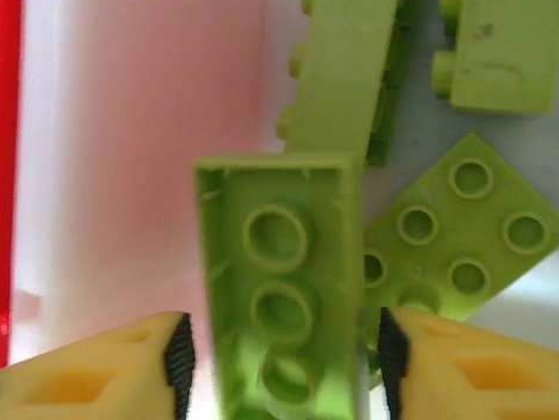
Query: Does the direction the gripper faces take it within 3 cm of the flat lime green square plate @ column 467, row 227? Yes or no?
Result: No.
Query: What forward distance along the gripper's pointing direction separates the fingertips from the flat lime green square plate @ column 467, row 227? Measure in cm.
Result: About 1.9 cm, forward only.
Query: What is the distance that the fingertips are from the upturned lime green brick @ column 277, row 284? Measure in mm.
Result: The upturned lime green brick @ column 277, row 284 is 12 mm away.
